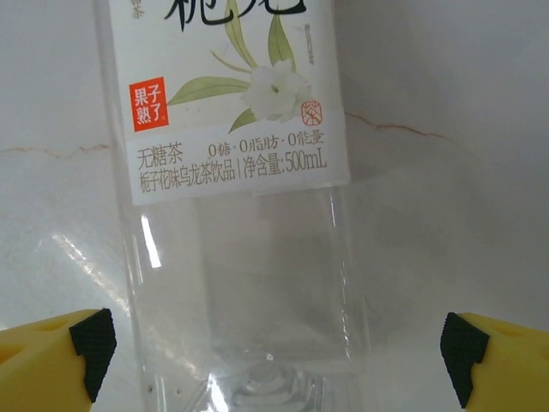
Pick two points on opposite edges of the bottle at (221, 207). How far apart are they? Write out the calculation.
Physical size ≈ 9.6 cm
Opposite edges: (121, 218), (344, 194)
Size in pixels = √((344 − 121)² + (218 − 194)²) = 224 px
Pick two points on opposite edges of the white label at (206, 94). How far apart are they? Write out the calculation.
Physical size ≈ 5.8 cm
Opposite edges: (121, 103), (338, 81)
Size in pixels = √((338 − 121)² + (103 − 81)²) = 218 px
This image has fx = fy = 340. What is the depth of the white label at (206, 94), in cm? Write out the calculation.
Depth = focal length × physical size / size in pixels = 340 × 5.8 / 218 = 9.0 cm
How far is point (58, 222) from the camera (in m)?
0.153
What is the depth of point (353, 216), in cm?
12.9
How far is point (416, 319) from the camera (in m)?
0.126
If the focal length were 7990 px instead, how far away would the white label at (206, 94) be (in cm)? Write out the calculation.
Depth = focal length × physical size / size in pixels = 7990 × 5.8 / 218 = 212.6 cm
